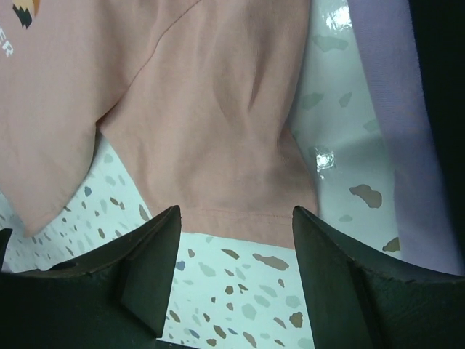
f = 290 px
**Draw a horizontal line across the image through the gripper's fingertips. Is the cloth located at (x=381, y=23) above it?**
Yes

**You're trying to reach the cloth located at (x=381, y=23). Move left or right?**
Right

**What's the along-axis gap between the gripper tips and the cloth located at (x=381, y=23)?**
4.0 centimeters

